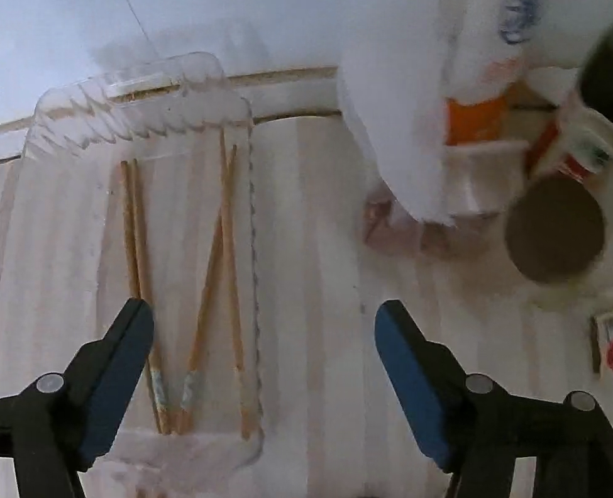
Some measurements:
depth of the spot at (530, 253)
Roughly 15.9 cm from the viewpoint.
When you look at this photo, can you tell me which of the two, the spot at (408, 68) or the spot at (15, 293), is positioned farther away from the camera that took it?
The spot at (15, 293) sits farther back.
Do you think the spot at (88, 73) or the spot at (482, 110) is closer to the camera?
It looks like the spot at (482, 110) is nearer.
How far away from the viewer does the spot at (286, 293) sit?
Maybe 26.7 cm.
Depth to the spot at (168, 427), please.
I'd say 24.2 cm.
